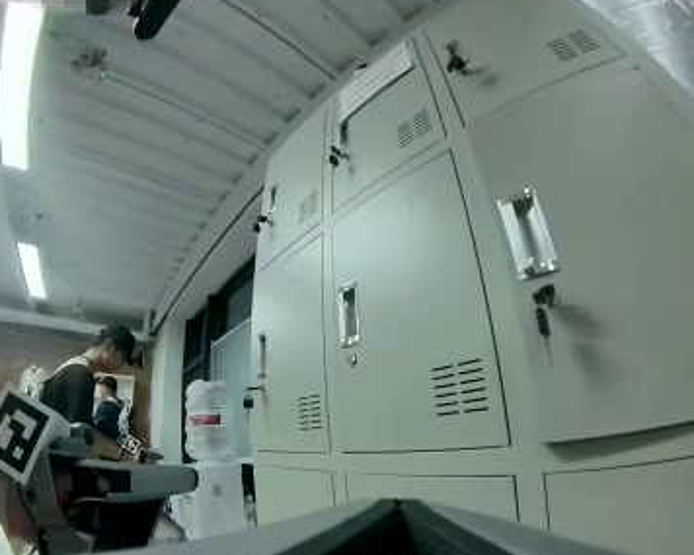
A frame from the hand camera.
The distance between the lens and the spot at pixel (154, 199) is 8 ft.
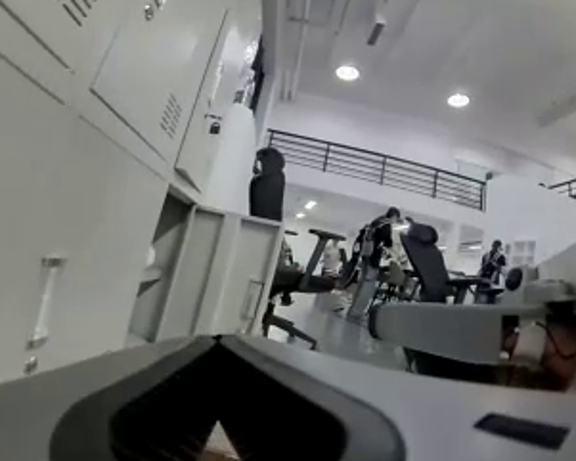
The distance between the lens and the spot at pixel (159, 62) is 1 ft.
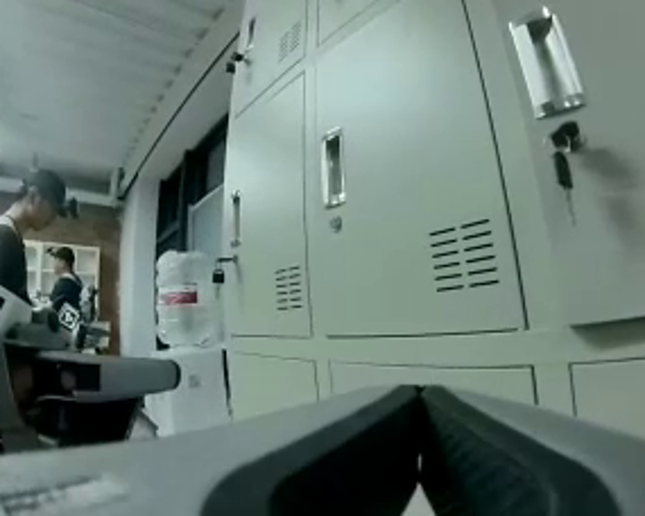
The distance between the lens and the spot at pixel (476, 374) is 1 ft.
